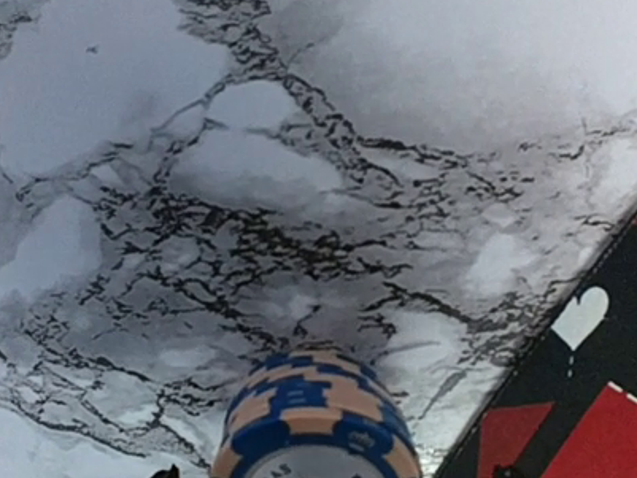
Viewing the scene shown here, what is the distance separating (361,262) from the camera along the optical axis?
0.368 feet

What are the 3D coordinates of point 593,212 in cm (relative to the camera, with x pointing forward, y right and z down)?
(10.8, 6.1, -0.6)

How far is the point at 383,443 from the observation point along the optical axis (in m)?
0.088

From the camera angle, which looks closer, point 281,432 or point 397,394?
point 281,432

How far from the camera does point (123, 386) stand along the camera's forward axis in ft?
0.397

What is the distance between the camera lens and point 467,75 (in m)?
0.103

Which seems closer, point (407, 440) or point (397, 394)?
point (407, 440)

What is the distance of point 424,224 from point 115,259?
6.8 cm

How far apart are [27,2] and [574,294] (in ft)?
0.460

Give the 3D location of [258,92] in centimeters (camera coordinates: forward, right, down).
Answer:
(10.5, -1.2, -2.9)

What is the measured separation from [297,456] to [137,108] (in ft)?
0.249

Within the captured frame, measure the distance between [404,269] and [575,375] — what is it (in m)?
0.050

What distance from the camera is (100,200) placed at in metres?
0.111

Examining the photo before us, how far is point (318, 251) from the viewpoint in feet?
0.367

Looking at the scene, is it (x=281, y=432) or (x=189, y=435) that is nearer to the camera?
(x=281, y=432)

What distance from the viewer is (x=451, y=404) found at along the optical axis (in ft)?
0.392

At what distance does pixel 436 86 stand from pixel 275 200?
1.59 inches

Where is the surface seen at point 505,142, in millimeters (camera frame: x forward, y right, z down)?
(106, 39, -20)

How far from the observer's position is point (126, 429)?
0.124 m

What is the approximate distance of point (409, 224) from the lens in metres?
0.110

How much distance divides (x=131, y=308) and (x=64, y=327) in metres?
0.019
